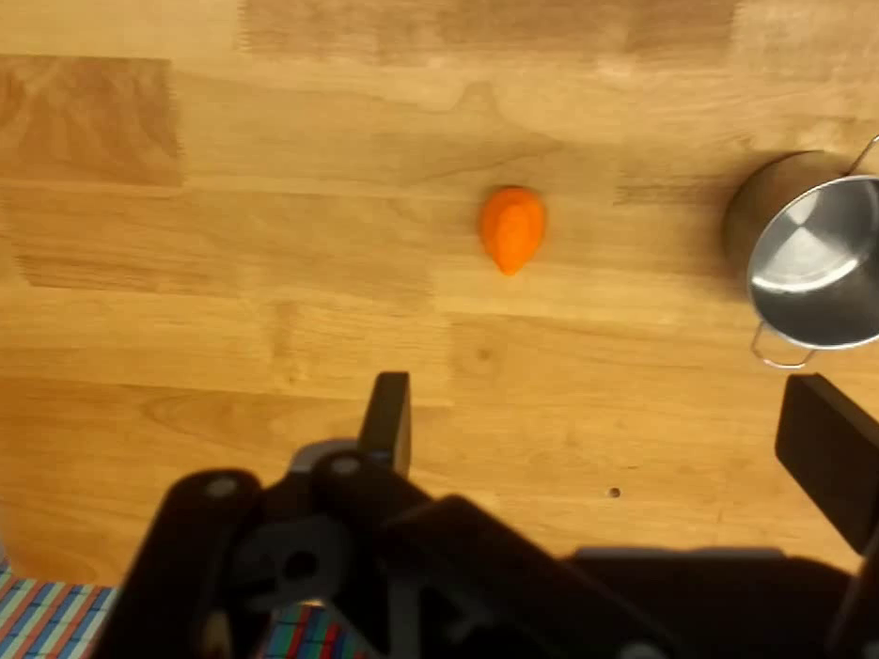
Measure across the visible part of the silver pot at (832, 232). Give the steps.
Actual span ~ 10.9 cm
Edges: (817, 151), (868, 342)
Span in pixels = sqrt((868 - 817)**2 + (342 - 151)**2) = 198 px
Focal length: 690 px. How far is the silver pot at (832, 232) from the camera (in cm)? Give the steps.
Depth = focal length * actual span / span in pixels = 690 * 10.9 / 198 = 38.0 cm
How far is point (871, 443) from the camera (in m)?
0.13
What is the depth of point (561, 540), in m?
0.55
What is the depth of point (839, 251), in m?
0.41
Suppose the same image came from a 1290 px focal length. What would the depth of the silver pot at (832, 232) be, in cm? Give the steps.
Depth = focal length * actual span / span in pixels = 1290 * 10.9 / 198 = 71.0 cm
